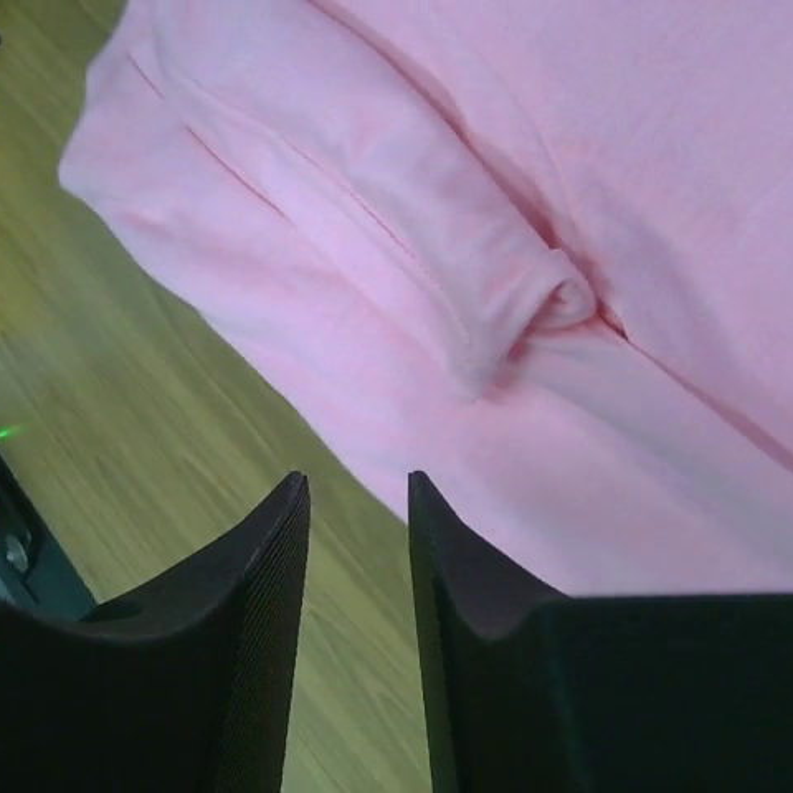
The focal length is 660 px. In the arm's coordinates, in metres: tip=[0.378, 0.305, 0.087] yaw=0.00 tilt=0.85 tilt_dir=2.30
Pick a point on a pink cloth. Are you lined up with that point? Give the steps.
Pink cloth: pixel (412, 199)
Where the gripper would land, going straight down: (497, 412)
Error right in the picture ≈ -0.027 m
Error up in the picture ≈ 0.063 m
Picture right, in the arm's axes = (cos(yaw), sin(yaw)) = (cos(0.00), sin(0.00)) = (1.000, 0.000)
Picture up, in the arm's axes = (-sin(yaw), cos(yaw)) = (0.000, 1.000)
Move = error right · picture right + error up · picture up = -0.027 · (1.000, 0.000) + 0.063 · (0.000, 1.000) = (-0.027, 0.063) m
New position = tip + move = (0.378, 0.305) + (-0.027, 0.063) = (0.351, 0.368) m
Length of the move = √((-0.027)² + 0.063²) = 0.069 m
Lined up (within 0.02 m)? 0.069 ≥ 0.02, so no
